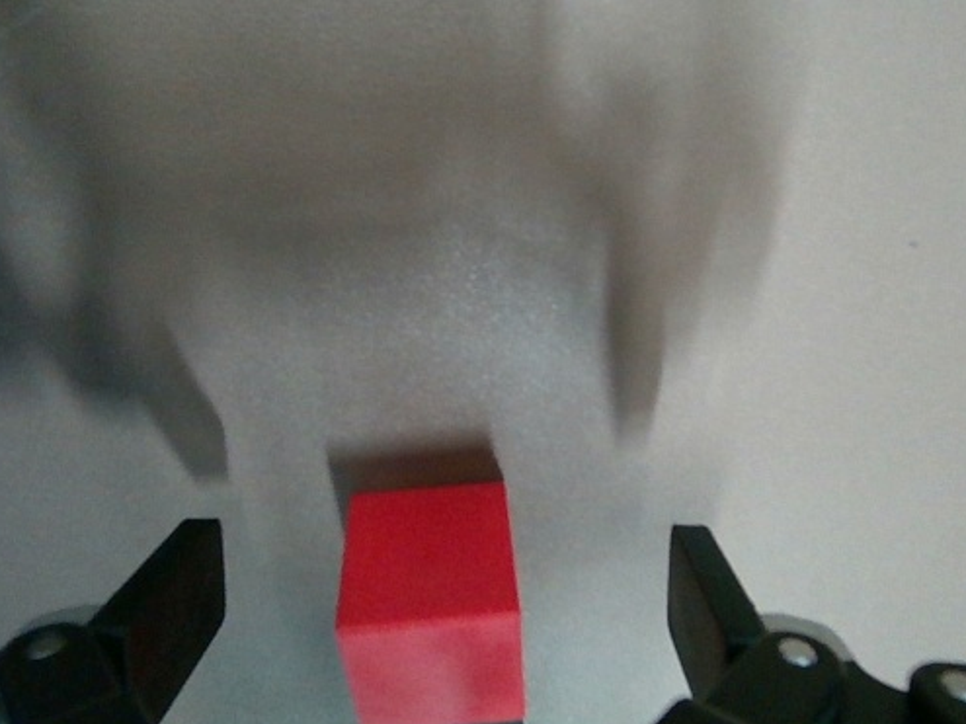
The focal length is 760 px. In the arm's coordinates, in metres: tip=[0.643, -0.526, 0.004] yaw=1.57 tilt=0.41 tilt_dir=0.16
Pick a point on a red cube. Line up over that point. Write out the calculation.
Red cube: at (426, 627)
Where the gripper would land: (448, 571)
Offset right in the picture ≈ -0.004 m
Offset up in the picture ≈ 0.019 m (as if seen from straight overhead; perspective puts the point's pixel below the landing spot)
Picture right, in the arm's axes = (cos(yaw), sin(yaw)) = (cos(1.57), sin(1.57)) = (0.001, 1.000)
Picture up, in the arm's axes = (-sin(yaw), cos(yaw)) = (-1.000, 0.001)
Move = offset right × picture right + offset up × picture up = -0.004 × (0.001, 1.000) + 0.019 × (-1.000, 0.001) = (-0.019, -0.004) m
Target = tip + move = (0.643, -0.526) + (-0.019, -0.004) = (0.624, -0.530) m
Length of the move = √((-0.019)² + (-0.004)²) = 0.019 m
Lined up before the move (within 0.02 m)? 0.019 < 0.02, so yes
